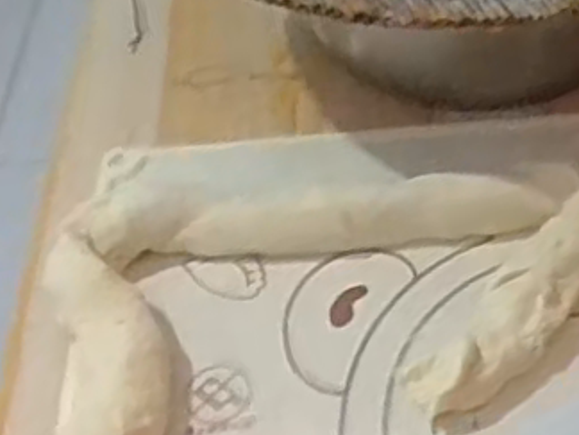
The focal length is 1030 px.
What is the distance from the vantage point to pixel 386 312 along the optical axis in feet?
1.62

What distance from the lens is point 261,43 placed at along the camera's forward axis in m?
0.65

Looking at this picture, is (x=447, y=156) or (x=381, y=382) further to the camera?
(x=447, y=156)

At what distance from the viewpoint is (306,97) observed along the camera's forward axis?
0.61m

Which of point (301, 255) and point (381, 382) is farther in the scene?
point (301, 255)

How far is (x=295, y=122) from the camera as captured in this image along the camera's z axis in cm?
59.9

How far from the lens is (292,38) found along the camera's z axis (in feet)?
2.12

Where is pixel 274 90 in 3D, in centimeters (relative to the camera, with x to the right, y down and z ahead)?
(-0.8, -7.7, 62.1)

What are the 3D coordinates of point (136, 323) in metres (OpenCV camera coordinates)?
(-0.067, 0.046, 0.481)

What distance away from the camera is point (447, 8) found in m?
0.45

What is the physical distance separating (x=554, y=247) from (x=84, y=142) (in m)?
0.28

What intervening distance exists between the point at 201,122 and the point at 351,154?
9.5 centimetres

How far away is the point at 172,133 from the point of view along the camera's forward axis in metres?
0.60

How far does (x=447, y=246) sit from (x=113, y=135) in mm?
210

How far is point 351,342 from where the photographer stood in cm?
48.5

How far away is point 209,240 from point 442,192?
11.8 cm

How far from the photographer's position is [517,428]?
1.470ft

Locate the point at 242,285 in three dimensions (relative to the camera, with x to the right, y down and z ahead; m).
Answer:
(-0.022, 0.033, 0.520)

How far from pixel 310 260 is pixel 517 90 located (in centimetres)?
16.5

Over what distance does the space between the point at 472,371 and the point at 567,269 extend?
7.3 cm
